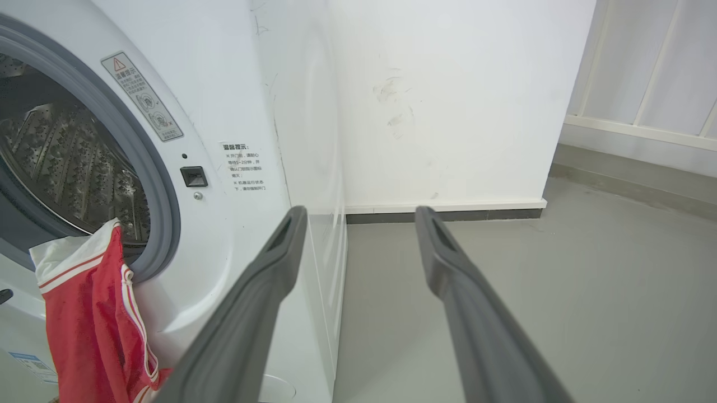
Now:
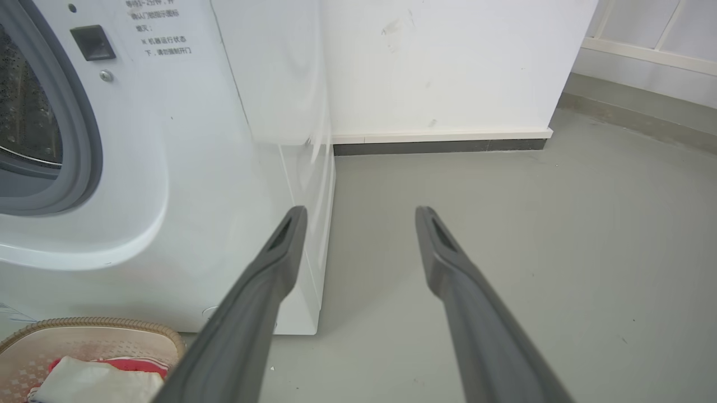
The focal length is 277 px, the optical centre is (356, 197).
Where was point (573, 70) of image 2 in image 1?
[562, 144]
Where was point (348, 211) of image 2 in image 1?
[360, 278]
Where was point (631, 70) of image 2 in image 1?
[616, 141]
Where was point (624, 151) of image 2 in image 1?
[618, 218]
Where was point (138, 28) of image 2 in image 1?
[233, 175]
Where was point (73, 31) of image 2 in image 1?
[181, 169]
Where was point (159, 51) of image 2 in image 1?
[244, 188]
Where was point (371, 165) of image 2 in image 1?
[381, 233]
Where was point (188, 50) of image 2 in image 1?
[263, 188]
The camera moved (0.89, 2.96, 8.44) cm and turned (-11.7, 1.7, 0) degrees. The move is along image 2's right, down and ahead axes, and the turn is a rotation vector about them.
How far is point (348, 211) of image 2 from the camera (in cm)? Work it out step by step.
Match in image 1: (360, 278)
Lens distortion: small
Corrected for the turn = (360, 278) rotated by (11.7, -1.7, 0) degrees = (352, 219)
Parallax in y = 219 − 211 = 8 px, too small to triangulate
Depth by eye ≈ 73.7 cm
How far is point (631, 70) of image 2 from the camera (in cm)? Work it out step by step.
Match in image 1: (616, 141)
Lens distortion: too large to triangulate
Depth by eye ≈ 109.8 cm
